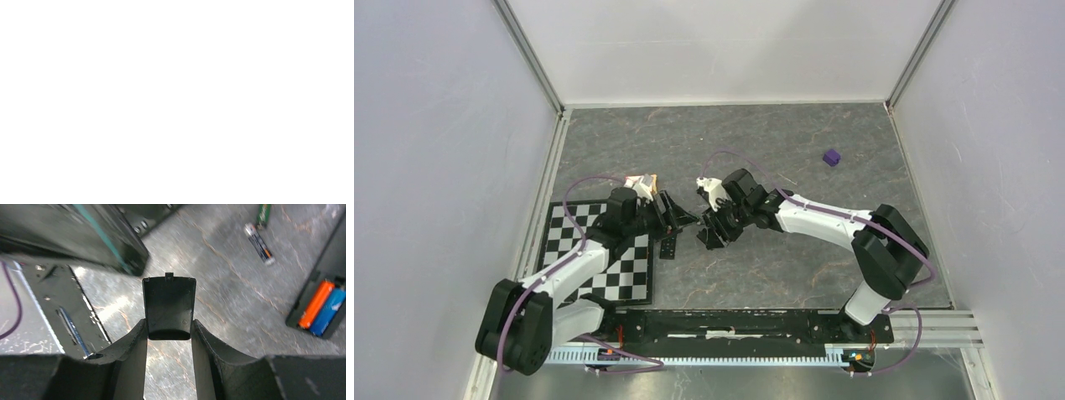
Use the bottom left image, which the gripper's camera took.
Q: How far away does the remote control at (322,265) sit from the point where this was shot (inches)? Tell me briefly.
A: The remote control at (322,265) has a depth from the camera of 5.7 inches.
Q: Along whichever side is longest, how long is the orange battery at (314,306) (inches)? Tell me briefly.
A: Tip to tip, the orange battery at (314,306) measures about 1.8 inches.
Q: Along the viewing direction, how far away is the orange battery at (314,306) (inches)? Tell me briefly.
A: The distance between the lens and the orange battery at (314,306) is 6.1 inches.
